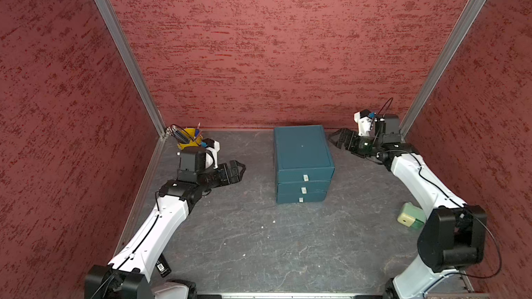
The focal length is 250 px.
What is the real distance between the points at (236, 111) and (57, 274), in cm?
83.6
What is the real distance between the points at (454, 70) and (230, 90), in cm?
87.0
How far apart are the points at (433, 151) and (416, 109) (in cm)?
21.7
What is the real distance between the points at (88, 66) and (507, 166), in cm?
127.4
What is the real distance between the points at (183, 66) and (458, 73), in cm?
103.8
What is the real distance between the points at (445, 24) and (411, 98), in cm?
32.0
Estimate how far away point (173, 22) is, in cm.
87.1
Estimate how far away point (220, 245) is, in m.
0.881
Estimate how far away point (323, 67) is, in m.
1.004
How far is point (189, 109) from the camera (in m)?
1.175
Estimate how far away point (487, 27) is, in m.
0.791
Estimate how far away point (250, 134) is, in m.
1.231
